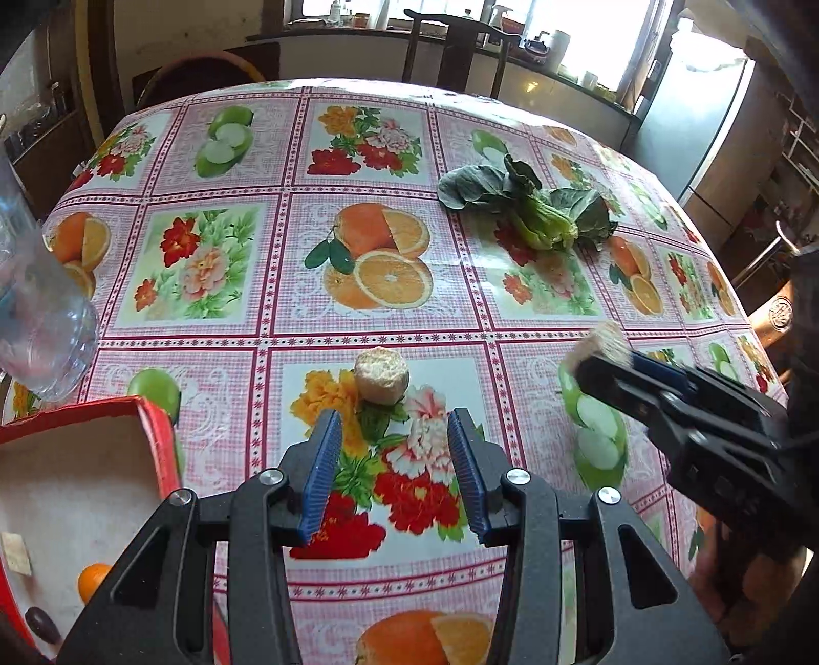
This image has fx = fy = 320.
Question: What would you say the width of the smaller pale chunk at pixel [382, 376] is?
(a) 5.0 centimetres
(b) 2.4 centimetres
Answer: (b) 2.4 centimetres

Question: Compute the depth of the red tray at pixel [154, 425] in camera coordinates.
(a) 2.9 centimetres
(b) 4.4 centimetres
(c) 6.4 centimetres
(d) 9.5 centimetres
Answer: (d) 9.5 centimetres

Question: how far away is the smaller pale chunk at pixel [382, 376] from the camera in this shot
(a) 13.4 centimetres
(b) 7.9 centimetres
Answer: (a) 13.4 centimetres

